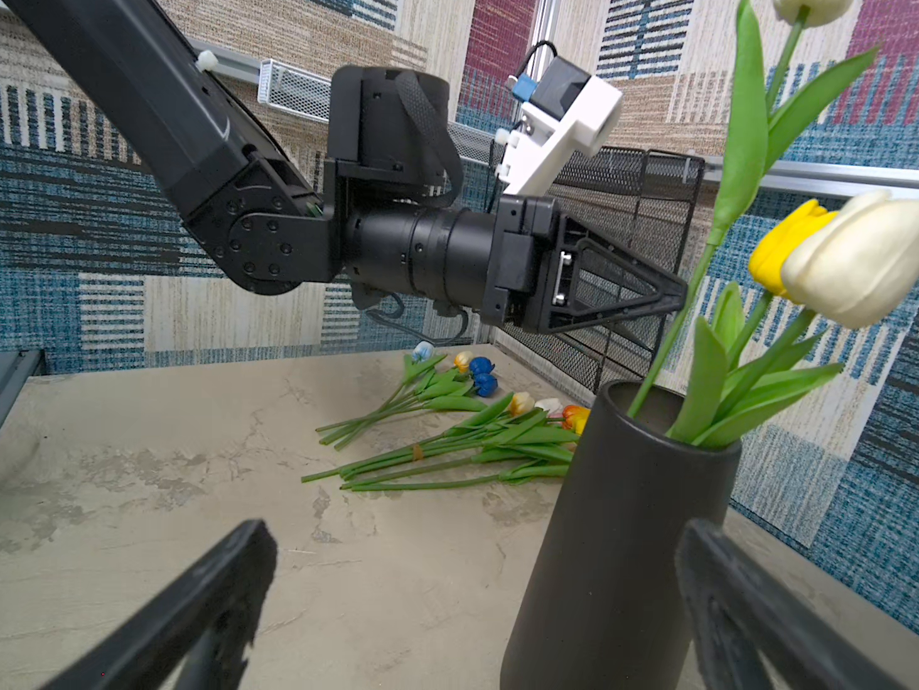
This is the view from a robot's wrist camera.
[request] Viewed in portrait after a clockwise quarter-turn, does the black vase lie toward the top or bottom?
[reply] bottom
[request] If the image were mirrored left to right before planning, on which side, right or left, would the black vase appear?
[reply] left
